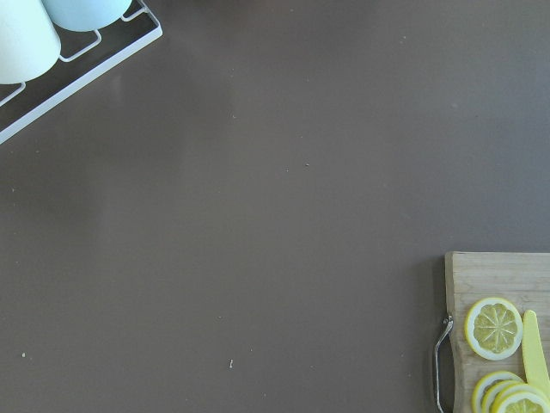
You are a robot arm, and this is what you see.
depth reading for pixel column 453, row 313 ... 0.39 m
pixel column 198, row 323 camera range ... 0.38 m
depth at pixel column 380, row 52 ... 0.44 m
